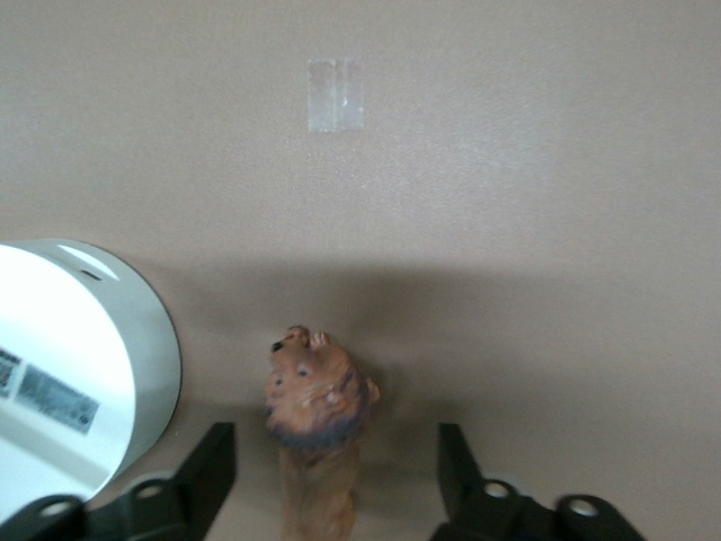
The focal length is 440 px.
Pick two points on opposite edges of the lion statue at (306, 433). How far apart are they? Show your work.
True size ≈ 2.9 cm
Edges: (272, 433), (365, 433)
Apparent size = 365 - 272 = 93 px
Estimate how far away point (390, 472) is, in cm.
20.1
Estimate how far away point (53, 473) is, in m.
0.18
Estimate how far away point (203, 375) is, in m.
0.20
